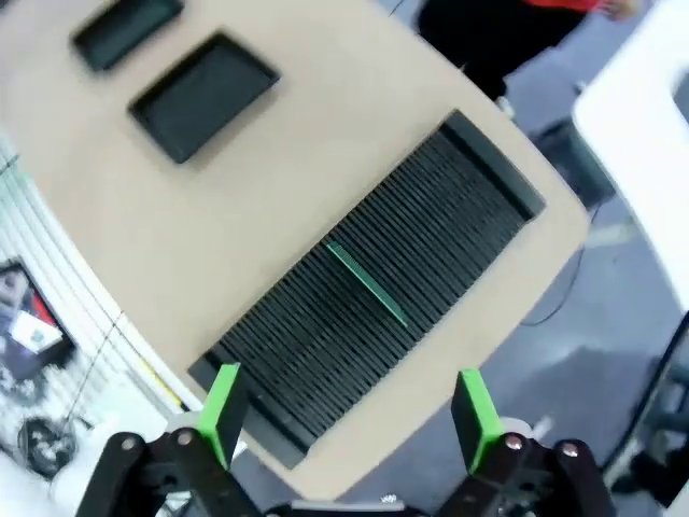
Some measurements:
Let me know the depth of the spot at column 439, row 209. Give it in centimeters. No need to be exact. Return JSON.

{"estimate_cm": 48}

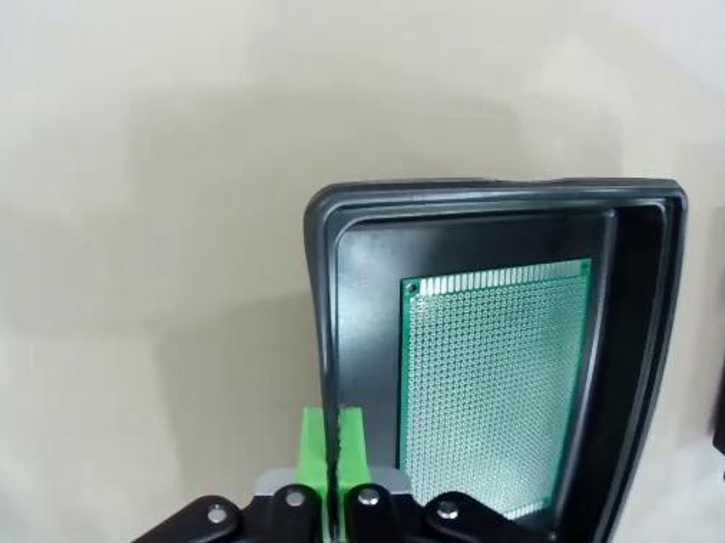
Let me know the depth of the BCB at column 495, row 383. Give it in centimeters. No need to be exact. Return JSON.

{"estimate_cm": 17}

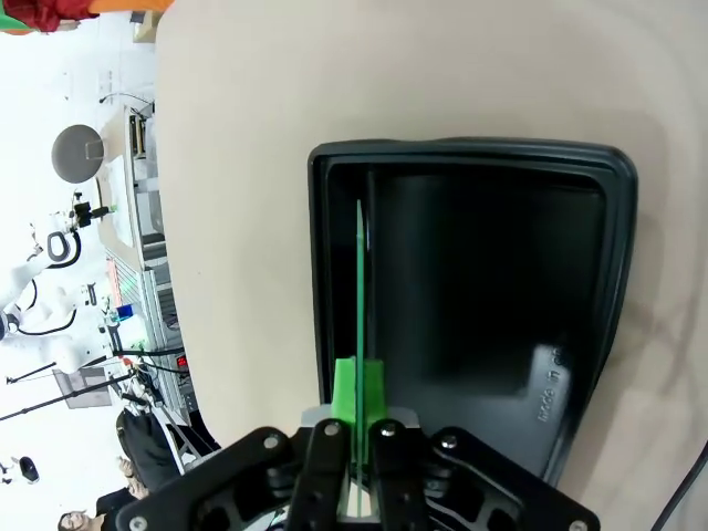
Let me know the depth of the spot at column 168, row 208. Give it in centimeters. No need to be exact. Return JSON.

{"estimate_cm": 44}

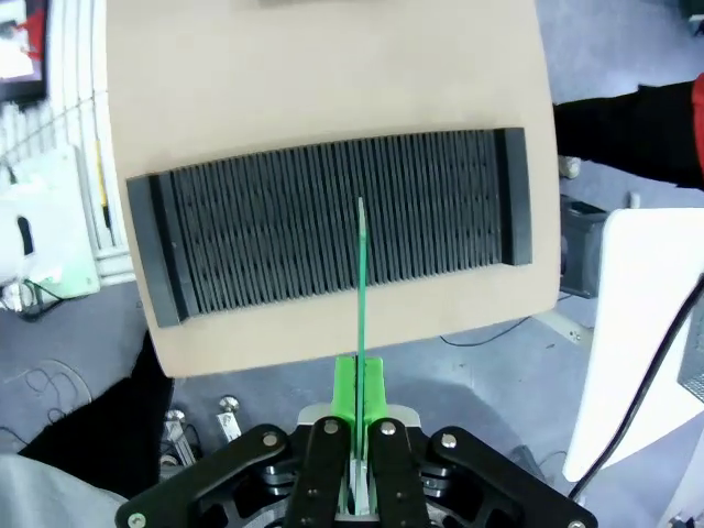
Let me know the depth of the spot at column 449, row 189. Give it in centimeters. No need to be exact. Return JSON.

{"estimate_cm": 47}

